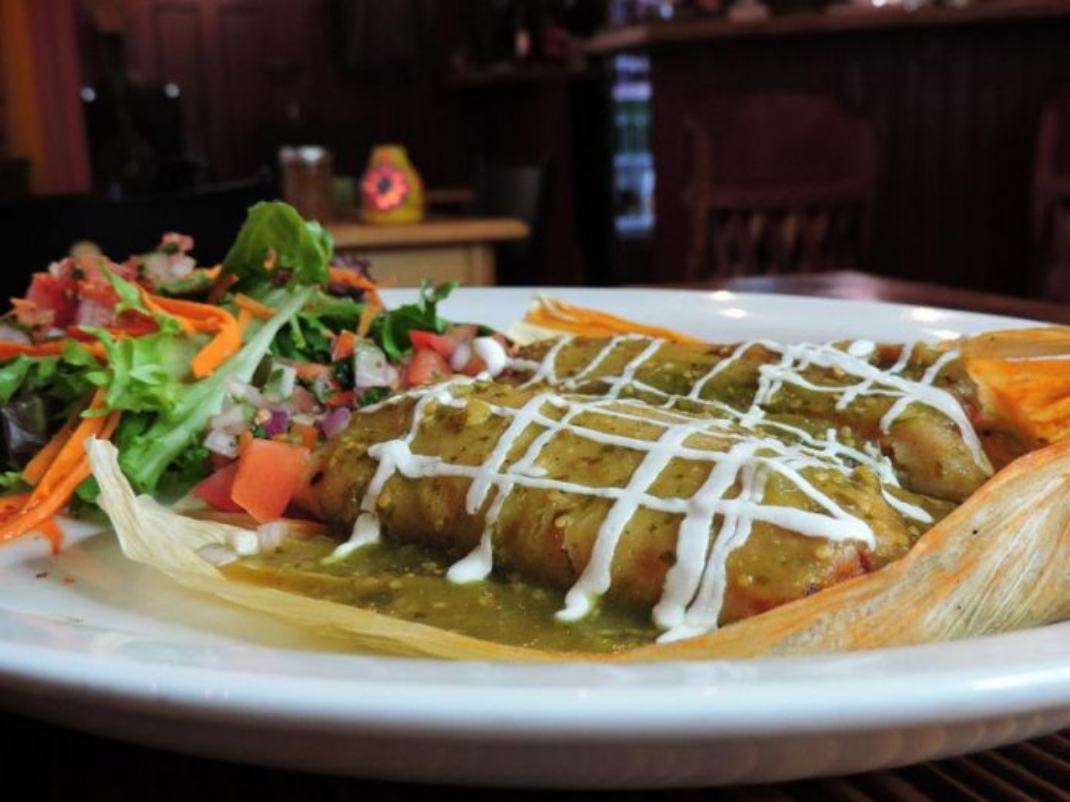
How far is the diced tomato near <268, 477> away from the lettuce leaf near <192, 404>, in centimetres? 3.5 cm
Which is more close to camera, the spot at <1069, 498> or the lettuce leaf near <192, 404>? The spot at <1069, 498>
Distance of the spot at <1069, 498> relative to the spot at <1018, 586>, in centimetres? 2.3 cm
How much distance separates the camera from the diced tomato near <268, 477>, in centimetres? 34.5 cm
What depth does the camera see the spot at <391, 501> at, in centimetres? 32.2 cm
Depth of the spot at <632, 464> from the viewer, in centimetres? 30.2 cm
